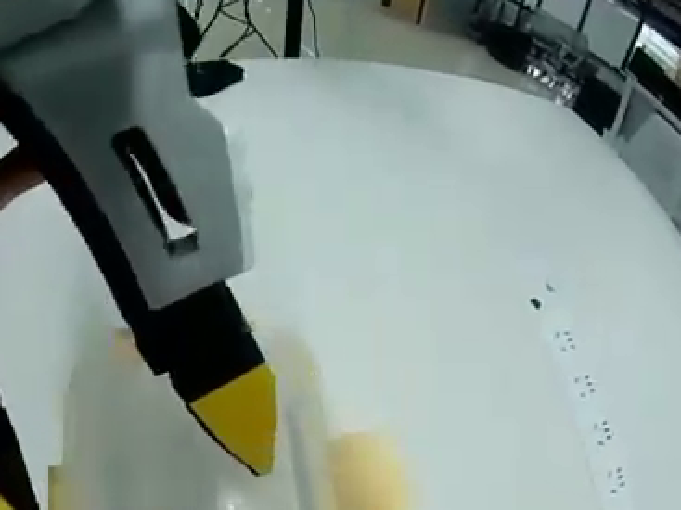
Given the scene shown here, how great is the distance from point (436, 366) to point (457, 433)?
0.048 meters

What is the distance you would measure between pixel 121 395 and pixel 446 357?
0.216 m

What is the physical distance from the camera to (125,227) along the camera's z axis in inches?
2.48

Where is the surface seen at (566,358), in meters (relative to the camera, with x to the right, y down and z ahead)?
(0.198, 0.075, 0.287)

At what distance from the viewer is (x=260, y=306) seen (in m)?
0.256

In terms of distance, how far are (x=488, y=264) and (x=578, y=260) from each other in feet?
0.465

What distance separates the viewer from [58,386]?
0.614 feet

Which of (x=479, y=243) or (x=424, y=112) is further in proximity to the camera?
(x=424, y=112)

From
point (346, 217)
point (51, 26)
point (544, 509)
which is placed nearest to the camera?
point (51, 26)

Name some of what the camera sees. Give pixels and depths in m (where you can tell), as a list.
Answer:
- table [461, 266]: 0.325 m
- latch [370, 473]: 0.197 m
- white power strip [592, 416]

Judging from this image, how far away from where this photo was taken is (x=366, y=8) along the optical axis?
4147 mm

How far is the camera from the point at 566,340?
300mm

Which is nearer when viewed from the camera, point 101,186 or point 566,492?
point 101,186

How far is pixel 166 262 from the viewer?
0.069m

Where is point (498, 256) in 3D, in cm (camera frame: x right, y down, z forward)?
(14.7, -0.4, 34.5)

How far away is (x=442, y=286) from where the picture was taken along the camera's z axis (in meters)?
0.304

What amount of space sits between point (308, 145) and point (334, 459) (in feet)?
1.009

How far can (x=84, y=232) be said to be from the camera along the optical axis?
62 mm
